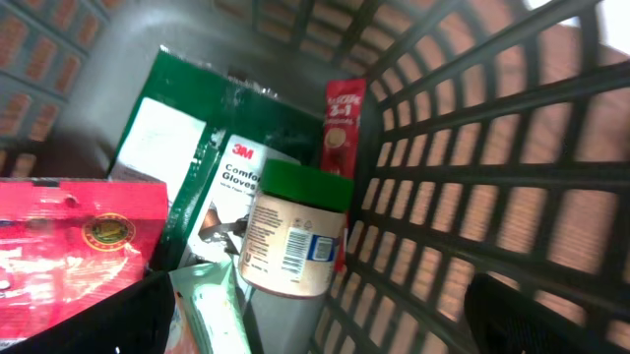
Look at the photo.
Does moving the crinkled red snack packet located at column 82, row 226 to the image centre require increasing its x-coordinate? yes
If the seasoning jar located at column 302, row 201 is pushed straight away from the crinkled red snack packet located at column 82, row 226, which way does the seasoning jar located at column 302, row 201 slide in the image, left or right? right
